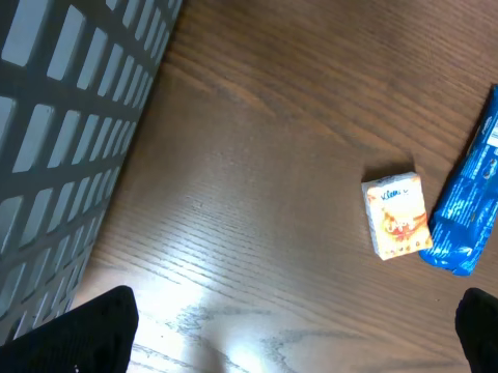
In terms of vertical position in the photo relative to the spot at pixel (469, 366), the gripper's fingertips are further up.
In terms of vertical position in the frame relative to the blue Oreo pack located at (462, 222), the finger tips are further down.
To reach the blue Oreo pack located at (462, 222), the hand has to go right.
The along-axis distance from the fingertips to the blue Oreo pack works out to 21 cm.
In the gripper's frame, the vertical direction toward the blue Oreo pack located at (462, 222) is down.
